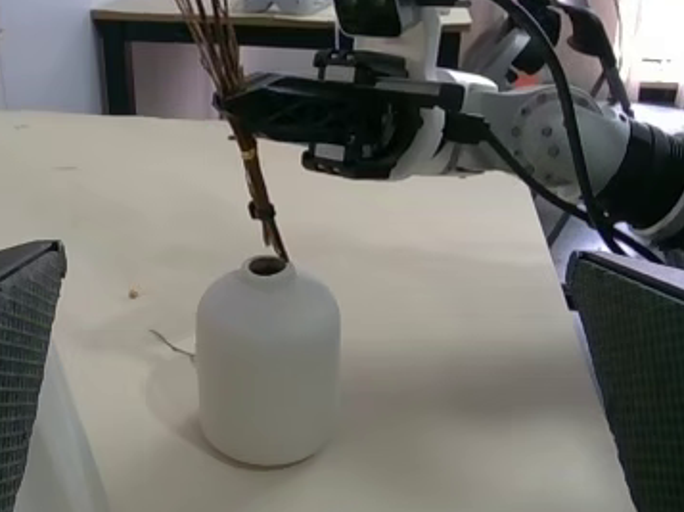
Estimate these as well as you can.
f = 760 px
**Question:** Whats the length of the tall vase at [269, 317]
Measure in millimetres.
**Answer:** 103 mm

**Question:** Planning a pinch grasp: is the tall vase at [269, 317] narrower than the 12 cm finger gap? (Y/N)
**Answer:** Y

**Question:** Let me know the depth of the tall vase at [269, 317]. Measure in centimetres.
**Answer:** 34.9 cm

